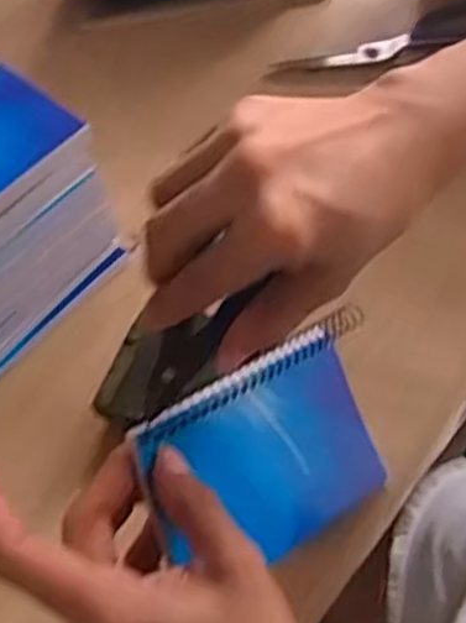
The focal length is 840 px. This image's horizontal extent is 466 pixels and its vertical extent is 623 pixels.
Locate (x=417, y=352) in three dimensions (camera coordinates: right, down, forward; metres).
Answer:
(0.109, 0.024, 0.498)

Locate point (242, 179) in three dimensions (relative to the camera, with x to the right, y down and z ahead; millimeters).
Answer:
(4, -48, 304)

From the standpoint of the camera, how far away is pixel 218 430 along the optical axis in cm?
38.5

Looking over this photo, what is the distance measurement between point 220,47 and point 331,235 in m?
0.407

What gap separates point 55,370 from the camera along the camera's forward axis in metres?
0.500

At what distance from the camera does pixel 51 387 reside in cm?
49.7

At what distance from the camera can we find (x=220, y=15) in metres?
0.651

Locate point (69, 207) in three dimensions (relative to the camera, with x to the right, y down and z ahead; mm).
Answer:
(-94, -61, 486)

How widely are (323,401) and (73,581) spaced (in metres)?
0.167

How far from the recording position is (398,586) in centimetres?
58.8

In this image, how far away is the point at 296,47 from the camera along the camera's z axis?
65.8cm

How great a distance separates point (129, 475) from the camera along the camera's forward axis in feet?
1.164

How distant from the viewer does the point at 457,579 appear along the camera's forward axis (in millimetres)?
579

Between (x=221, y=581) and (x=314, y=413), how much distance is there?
12.5cm

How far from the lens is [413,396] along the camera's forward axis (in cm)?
47.4
